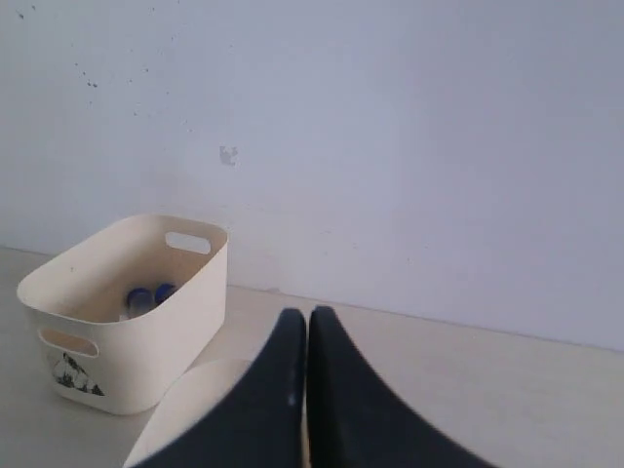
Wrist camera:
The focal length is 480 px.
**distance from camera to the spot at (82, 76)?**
721 millimeters

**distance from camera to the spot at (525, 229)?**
651 millimeters

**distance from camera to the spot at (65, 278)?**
615 millimeters

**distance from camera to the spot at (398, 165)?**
656 millimeters

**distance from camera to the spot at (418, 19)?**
573 millimeters

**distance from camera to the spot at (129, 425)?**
553 millimeters

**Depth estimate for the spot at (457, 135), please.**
619 millimeters

